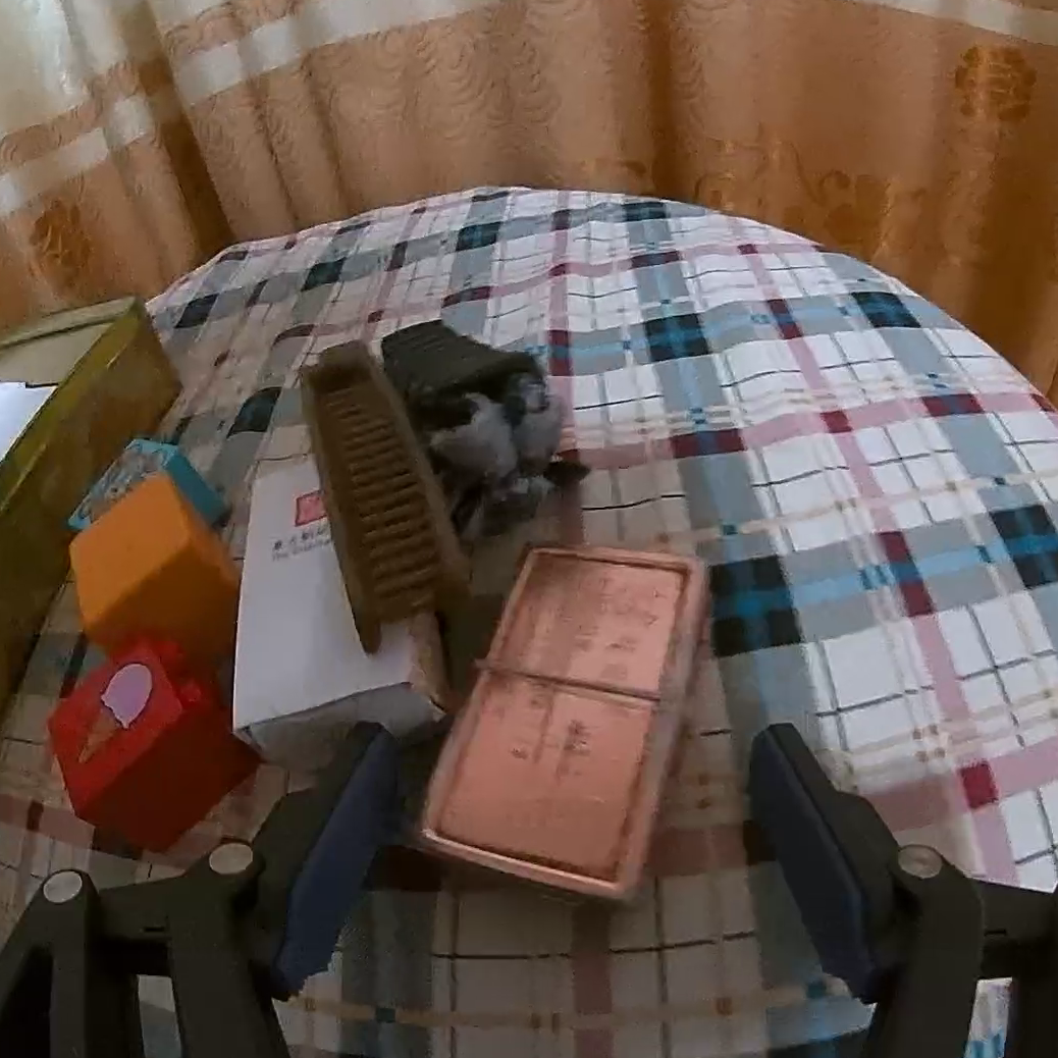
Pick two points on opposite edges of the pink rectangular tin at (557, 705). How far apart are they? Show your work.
True size ≈ 4.0 cm
Opposite edges: (475, 684), (676, 737)
Apparent size = √((676 − 475)² + (737 − 684)²) = 208 px
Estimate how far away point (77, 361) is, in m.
0.18
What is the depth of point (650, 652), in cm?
12.1
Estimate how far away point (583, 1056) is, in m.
0.09
